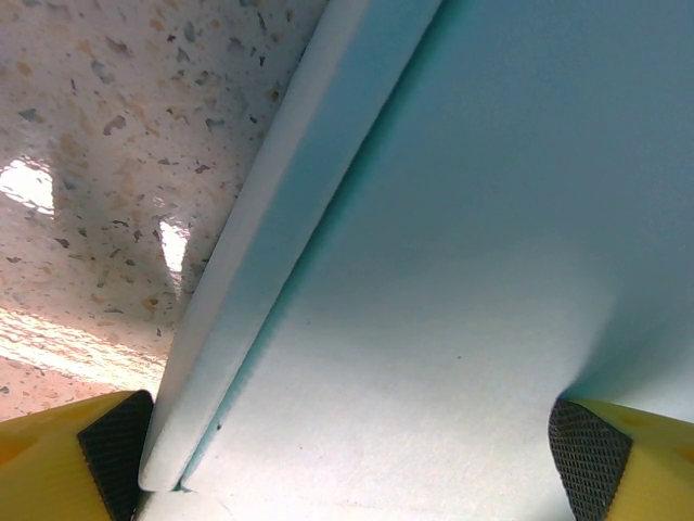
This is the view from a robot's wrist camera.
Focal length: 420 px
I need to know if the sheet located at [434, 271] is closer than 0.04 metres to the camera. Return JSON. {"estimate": false}
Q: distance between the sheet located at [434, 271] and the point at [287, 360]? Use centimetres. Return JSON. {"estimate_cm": 2.9}
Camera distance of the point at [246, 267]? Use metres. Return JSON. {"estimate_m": 0.063}
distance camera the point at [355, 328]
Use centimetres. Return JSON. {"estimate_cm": 7.0}
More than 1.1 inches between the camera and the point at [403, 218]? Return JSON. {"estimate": true}
